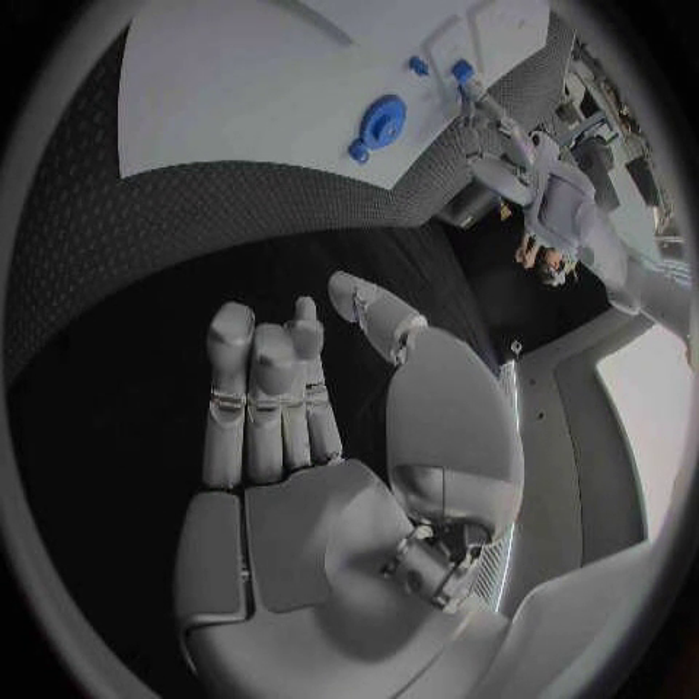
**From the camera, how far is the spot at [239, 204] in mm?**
Looking through the camera, the spot at [239, 204] is about 173 millimeters away.

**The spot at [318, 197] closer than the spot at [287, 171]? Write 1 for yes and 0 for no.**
0

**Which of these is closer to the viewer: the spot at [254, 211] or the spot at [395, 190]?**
Of the spot at [395, 190] and the spot at [254, 211], the one nearer the lens is the spot at [254, 211].

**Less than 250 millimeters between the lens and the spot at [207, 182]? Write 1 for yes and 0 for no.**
1

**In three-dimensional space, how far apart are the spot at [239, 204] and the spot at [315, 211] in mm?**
Measured in 3D, the distance from the spot at [239, 204] to the spot at [315, 211] is 130 millimeters.

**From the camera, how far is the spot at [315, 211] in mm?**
From where the picture was taken, the spot at [315, 211] is about 274 millimeters away.

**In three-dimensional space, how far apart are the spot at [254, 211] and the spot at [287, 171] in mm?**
Measured point to point, the spot at [254, 211] and the spot at [287, 171] are 56 millimeters apart.

